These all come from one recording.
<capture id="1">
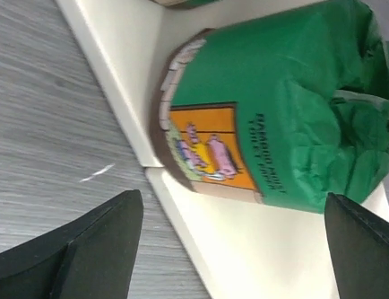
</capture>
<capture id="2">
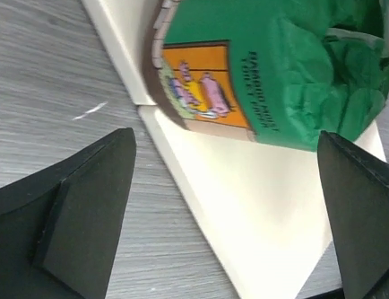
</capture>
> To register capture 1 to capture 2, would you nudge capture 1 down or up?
up
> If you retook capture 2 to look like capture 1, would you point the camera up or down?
up
